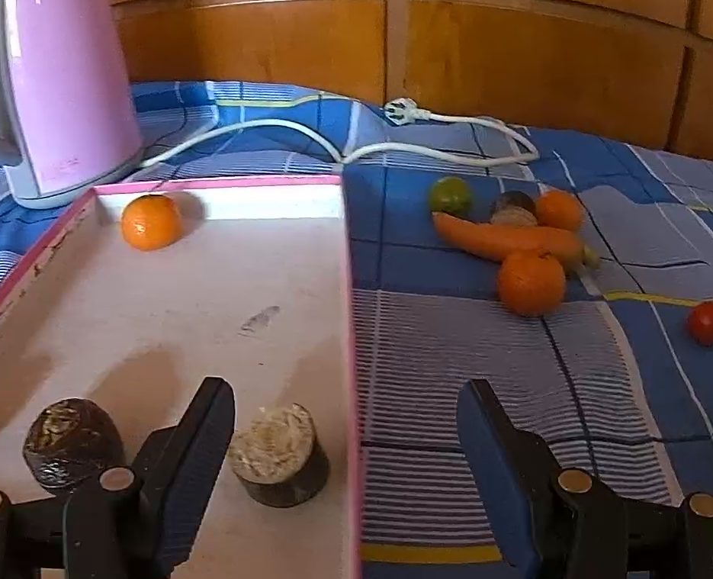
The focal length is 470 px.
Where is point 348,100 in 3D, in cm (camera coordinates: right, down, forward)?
(-0.8, -20.6, 48.3)

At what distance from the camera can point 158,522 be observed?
67 millimetres

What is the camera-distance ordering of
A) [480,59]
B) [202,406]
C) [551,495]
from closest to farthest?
[551,495] → [202,406] → [480,59]

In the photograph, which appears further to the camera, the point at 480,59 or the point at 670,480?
the point at 480,59

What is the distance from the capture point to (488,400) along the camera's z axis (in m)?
0.105

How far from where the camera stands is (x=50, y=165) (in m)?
0.323

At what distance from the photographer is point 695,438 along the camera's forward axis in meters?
0.174

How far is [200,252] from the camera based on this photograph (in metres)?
0.283

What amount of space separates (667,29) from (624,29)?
0.069m

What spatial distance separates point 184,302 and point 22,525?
190mm

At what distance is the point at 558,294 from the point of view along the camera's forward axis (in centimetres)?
24.2

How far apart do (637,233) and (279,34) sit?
1.390ft

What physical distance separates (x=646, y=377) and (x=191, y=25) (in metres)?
0.556

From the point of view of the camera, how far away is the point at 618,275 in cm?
28.8

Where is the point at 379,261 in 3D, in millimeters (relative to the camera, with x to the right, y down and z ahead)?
(14, -17, 291)

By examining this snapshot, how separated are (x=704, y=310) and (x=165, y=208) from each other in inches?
13.58

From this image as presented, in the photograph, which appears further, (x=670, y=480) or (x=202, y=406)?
(x=670, y=480)

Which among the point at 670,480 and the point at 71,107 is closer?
the point at 670,480

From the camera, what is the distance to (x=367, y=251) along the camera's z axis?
299 millimetres

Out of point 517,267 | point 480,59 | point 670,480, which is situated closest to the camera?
point 670,480

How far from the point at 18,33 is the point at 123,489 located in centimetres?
36.9

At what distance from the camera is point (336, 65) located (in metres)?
0.492

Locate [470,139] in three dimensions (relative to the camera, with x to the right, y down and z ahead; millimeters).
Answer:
(113, -146, 438)
